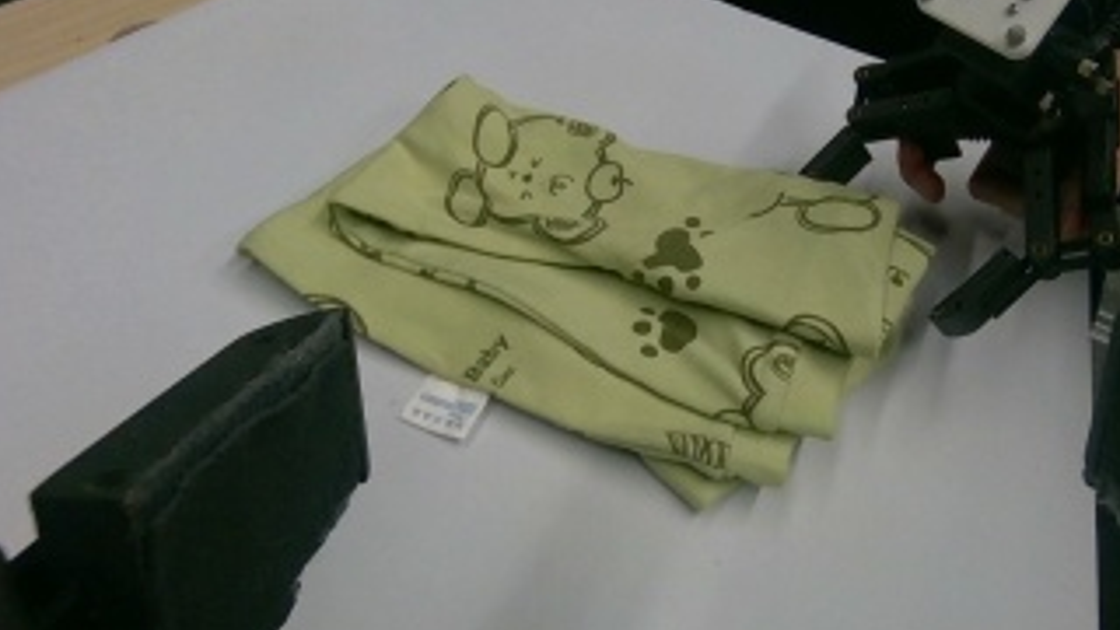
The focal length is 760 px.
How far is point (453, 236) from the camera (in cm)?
31.4
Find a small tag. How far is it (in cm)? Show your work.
Position in the image: (442, 407)
Edge pixels: (414, 397), (478, 418)
Apparent size = √((478 - 414)² + (418 - 397)²) = 67 px
Physical size ≈ 2.4 cm
Depth = focal length · physical size / apparent size = 760 · 2.4 / 67 = 27.2 cm
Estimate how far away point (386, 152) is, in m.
0.334
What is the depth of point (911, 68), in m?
0.355
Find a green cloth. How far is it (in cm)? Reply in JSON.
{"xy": [656, 292], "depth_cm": 31.5}
